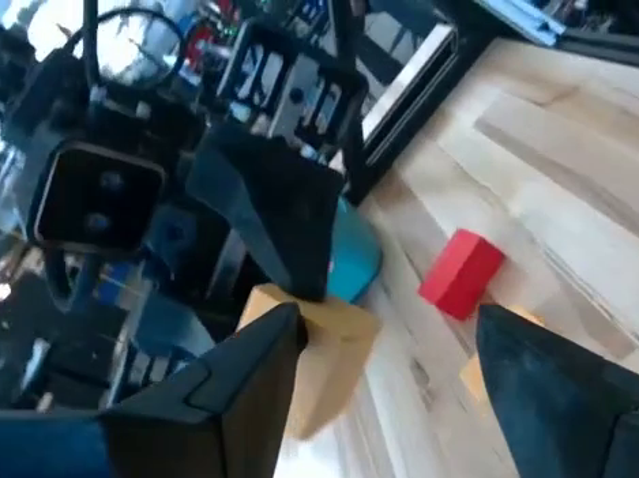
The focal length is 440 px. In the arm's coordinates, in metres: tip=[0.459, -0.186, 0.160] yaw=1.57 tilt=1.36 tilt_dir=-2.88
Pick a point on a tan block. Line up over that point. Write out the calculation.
Tan block: at (320, 357)
Spot straight below the gripper: right of the picture
Error right in the picture: about -0.019 m
Error up in the picture: about -0.002 m
Picture right, in the arm's axes = (cos(yaw), sin(yaw)) = (cos(1.57), sin(1.57)) = (0.001, 1.000)
Picture up, in the arm's axes = (-sin(yaw), cos(yaw)) = (-1.000, 0.001)
Move = error right * picture right + error up * picture up = -0.019 * (0.001, 1.000) + (-0.002) * (-1.000, 0.001) = (0.002, -0.019) m
Goal = tip + move = (0.459, -0.186) + (0.002, -0.019) = (0.461, -0.205) m
Length of the move = sqrt(0.002^2 + (-0.019)^2) = 0.019 m
Lined up before moving (within 0.02 m)? 0.019 < 0.02, so yes
